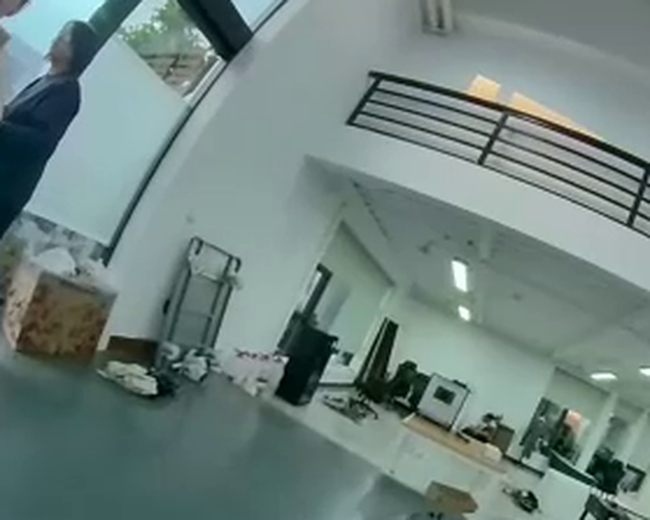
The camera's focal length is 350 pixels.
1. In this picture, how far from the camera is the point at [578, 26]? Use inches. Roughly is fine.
124 in
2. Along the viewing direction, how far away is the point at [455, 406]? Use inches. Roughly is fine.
124 in
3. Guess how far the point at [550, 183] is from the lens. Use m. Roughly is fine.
3.00 m
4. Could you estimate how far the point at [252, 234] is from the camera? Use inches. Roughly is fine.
149 in
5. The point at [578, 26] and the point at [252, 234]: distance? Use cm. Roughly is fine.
432 cm
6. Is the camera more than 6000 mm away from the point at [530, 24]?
no
